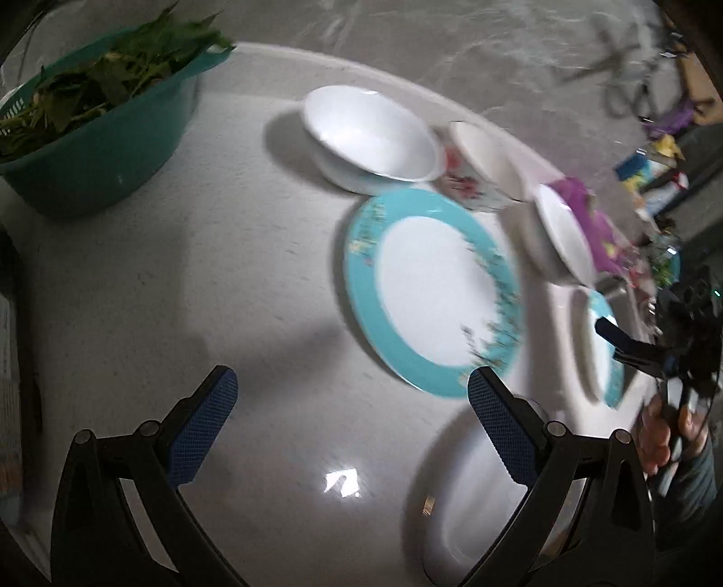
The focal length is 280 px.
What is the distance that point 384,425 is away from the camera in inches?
6.81

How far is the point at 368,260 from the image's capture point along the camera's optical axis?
215 mm

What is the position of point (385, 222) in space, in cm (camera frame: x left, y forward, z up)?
(-2.8, 23.7, 5.9)

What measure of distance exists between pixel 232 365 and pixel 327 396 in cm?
6.2

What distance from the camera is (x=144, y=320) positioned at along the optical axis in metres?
0.137

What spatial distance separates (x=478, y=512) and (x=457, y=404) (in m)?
0.111

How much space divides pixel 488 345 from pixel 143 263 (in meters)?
0.290

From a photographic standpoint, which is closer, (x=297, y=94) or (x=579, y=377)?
(x=297, y=94)

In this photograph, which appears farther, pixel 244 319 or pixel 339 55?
pixel 339 55

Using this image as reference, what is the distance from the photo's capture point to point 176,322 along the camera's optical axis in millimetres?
145

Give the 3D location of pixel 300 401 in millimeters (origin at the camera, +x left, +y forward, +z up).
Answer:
(32, 159, -68)

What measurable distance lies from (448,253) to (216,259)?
0.204 m

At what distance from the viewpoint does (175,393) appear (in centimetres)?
13.0

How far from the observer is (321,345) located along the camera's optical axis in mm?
178

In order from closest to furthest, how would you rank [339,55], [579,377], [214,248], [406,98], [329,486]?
[329,486] < [214,248] < [339,55] < [406,98] < [579,377]

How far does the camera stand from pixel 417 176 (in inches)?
8.54

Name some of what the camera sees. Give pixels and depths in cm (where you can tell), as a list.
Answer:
- floral bowl (484,167)
- white bowl (371,136): 26.4 cm
- plain white plate (475,510): 16.7 cm
- teal-rimmed plate (429,294): 22.9 cm

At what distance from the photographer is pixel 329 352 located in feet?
0.584
